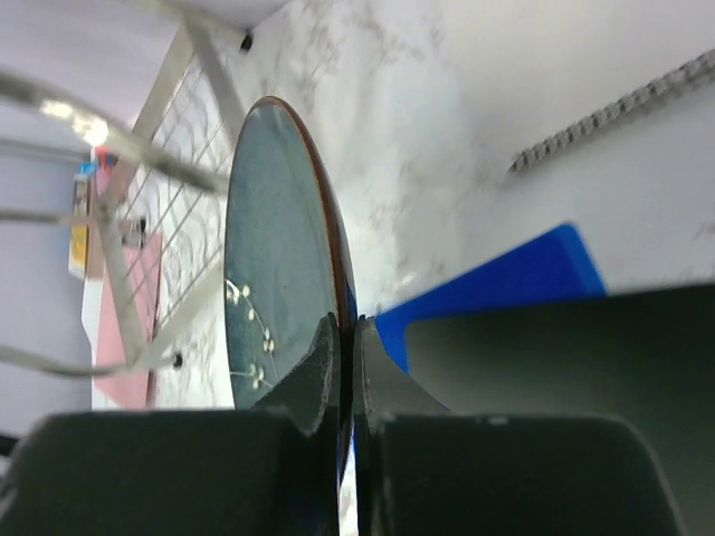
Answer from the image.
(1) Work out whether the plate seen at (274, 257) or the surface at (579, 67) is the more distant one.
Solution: The surface at (579, 67).
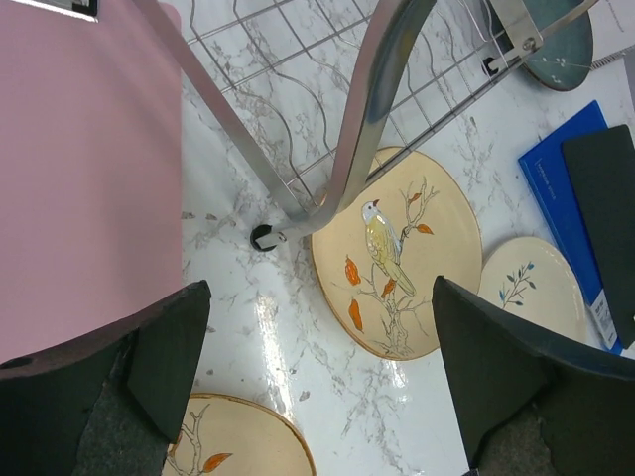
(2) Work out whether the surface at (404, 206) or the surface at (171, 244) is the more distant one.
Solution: The surface at (404, 206).
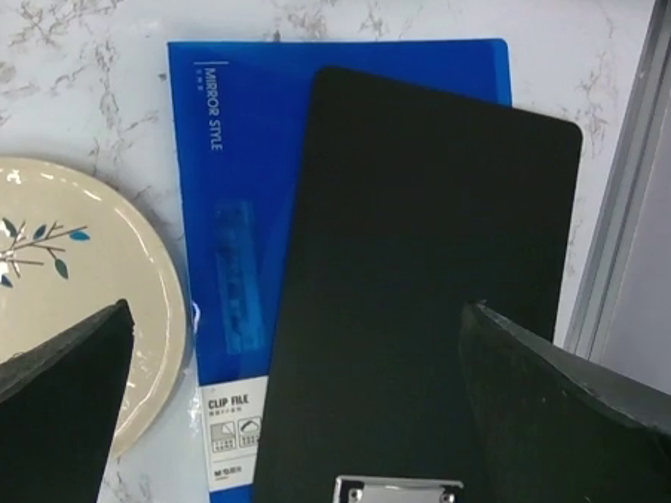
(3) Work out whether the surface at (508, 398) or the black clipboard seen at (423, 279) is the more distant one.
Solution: The black clipboard seen at (423, 279).
